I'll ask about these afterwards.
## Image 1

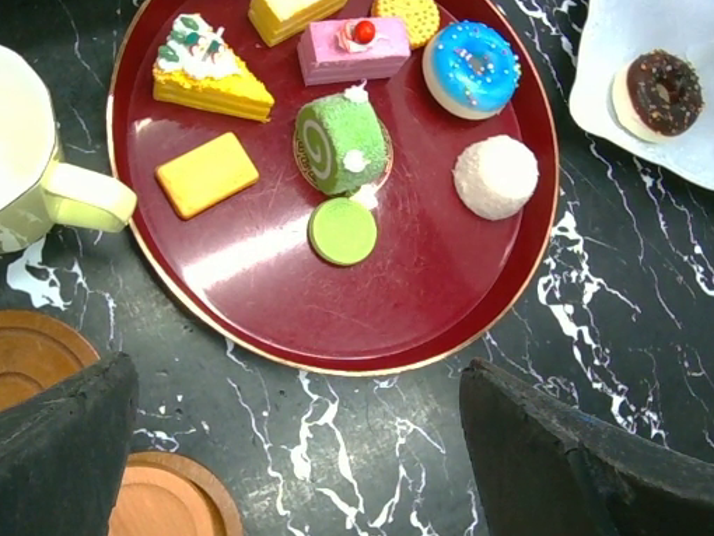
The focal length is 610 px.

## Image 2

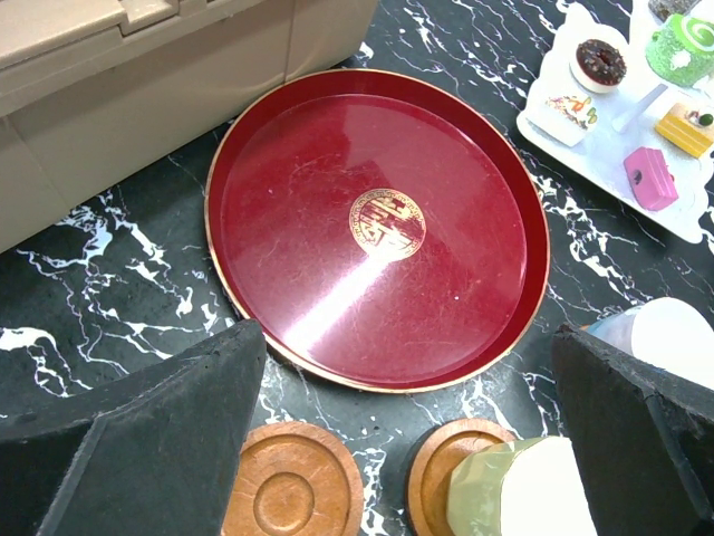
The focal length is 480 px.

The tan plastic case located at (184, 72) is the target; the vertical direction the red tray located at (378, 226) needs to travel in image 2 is up.
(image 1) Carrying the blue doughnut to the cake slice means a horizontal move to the left in the frame.
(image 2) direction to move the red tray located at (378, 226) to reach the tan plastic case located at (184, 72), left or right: left
